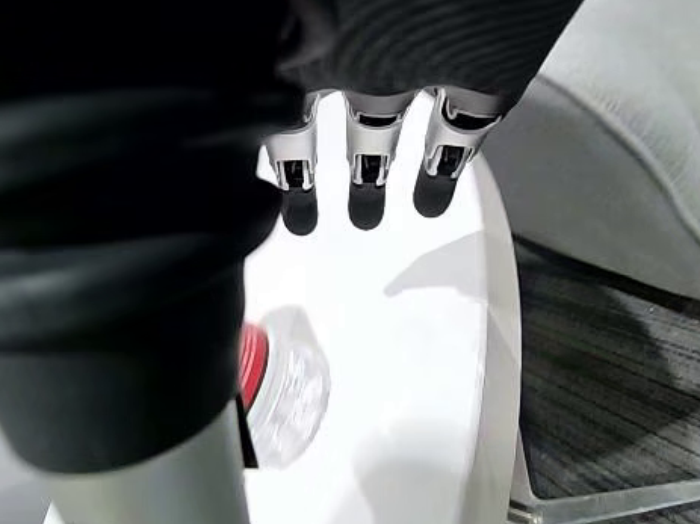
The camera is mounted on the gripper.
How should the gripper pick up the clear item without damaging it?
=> Close the fingers around it gently, since it looks like thin clear plastic that could crumple.
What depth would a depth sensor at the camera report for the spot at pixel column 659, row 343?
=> about 63.8 cm
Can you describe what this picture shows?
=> A robot hand with black-tipped metallic fingers is over a white table, with a clear plastic object with a red part partly hidden behind a large black and grey part in front, and a grey seat and dark striped floor to the right.
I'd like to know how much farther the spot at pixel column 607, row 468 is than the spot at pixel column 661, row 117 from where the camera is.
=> about 29.9 cm
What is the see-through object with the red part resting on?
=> It is resting on the white table.
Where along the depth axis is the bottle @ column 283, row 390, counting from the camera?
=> about 23.4 cm
